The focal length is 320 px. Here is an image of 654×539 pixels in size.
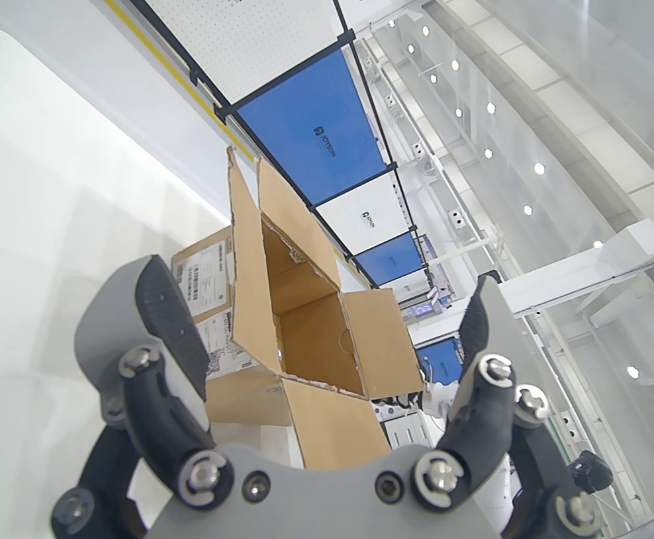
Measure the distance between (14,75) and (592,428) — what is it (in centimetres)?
766.4

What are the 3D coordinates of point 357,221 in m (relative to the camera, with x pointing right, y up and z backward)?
(0.379, 0.579, -3.843)

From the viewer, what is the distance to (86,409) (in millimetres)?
294

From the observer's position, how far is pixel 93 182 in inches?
15.57

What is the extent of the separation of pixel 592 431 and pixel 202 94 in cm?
753.4

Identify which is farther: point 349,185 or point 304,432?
point 349,185

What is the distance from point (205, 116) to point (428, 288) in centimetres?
483.3

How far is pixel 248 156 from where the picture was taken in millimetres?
2710

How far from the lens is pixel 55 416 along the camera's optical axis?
267 millimetres

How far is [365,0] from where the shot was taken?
19.001 ft

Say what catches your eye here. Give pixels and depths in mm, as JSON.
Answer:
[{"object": "box", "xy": [316, 325], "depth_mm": 667}]

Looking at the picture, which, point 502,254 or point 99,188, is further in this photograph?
point 502,254

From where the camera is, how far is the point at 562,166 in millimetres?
4912

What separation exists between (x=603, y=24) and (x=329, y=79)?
4203 mm

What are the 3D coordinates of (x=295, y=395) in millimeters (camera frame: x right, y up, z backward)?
(-32, -130, -324)

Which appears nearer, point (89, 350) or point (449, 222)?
point (89, 350)

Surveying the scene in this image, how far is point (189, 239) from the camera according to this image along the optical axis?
1.743 feet

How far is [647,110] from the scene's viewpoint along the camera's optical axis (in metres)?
3.686
